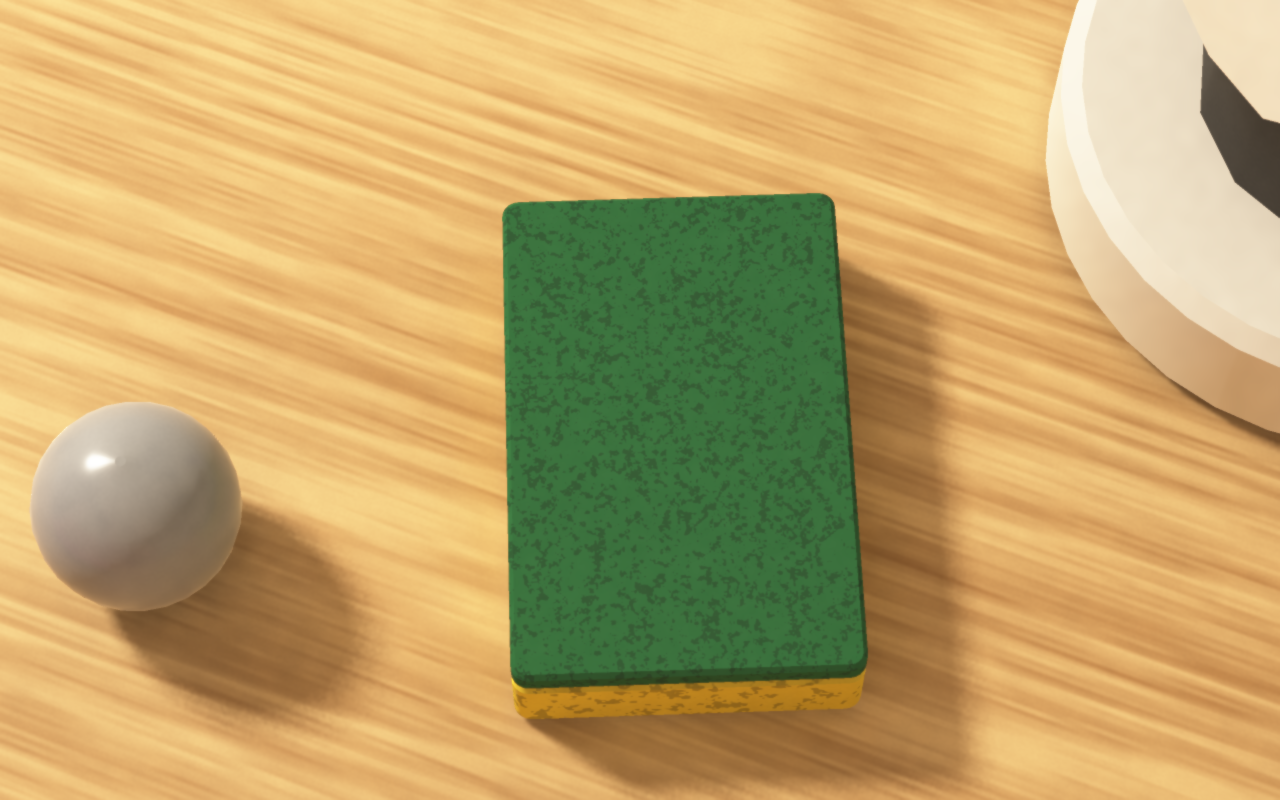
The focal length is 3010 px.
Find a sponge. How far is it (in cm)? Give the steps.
Location: (679, 458)
Opposite edges: (674, 197), (690, 713)
Apparent size = sqrt((690 - 674)^2 + (713 - 197)^2) = 516 px
True size: about 11.2 cm
Depth = focal length * true size / apparent size = 3010 * 11.2 / 516 = 65.3 cm
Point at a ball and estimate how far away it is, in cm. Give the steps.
Location: (135, 506)
Opposite edges: (38, 546), (233, 466)
Apparent size = sqrt((233 - 38)^2 + (546 - 466)^2) = 211 px
True size: about 4.2 cm
Depth = focal length * true size / apparent size = 3010 * 4.2 / 211 = 59.9 cm
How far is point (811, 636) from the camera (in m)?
0.600
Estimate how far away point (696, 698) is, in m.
0.609
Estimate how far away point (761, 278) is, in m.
0.636
